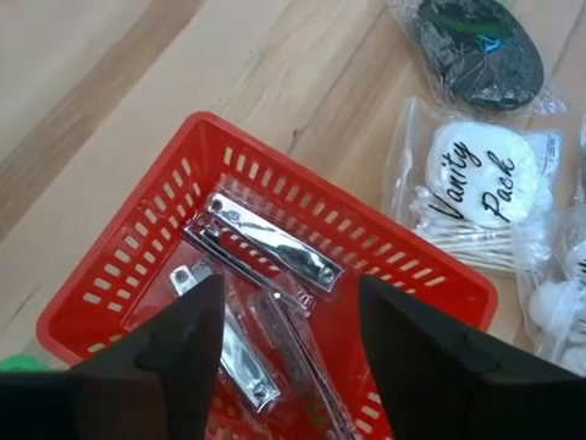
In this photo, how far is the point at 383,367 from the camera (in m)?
0.090

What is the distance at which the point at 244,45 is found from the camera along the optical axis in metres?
0.250

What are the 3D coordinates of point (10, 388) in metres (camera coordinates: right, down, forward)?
(-0.024, 0.014, 0.032)

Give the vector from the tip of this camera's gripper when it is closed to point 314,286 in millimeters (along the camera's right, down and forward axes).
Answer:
(10, 14, 97)

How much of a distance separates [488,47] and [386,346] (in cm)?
25.5

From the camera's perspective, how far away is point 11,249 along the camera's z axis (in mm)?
193

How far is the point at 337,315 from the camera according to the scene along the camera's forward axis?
21.2cm

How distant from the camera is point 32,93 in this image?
0.708 feet

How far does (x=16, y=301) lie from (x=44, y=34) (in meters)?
0.158

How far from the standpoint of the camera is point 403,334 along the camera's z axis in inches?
3.20

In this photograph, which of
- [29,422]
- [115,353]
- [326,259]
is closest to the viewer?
[29,422]

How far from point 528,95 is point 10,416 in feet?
1.025

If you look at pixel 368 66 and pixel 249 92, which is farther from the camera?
pixel 368 66

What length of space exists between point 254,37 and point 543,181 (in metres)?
0.194

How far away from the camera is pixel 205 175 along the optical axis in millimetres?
196

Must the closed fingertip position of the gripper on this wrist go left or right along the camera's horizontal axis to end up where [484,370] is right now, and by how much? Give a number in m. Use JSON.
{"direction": "right", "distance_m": 0.027}

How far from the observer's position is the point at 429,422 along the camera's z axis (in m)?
0.073

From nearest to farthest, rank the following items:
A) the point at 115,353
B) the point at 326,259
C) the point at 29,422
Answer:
the point at 29,422 → the point at 115,353 → the point at 326,259

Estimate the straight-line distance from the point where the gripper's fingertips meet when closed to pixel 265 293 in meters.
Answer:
0.094

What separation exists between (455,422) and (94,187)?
0.204 meters

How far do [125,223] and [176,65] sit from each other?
0.125m

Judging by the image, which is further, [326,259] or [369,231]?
[326,259]

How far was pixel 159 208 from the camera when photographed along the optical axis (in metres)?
0.176

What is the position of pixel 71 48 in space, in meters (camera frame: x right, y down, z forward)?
(-0.133, -0.103, 0.227)

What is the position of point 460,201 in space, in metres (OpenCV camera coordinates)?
(0.090, -0.010, 0.221)

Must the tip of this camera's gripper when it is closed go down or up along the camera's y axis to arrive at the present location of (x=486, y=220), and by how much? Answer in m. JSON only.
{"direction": "up", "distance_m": 0.020}

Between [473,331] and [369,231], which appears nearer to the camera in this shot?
[473,331]
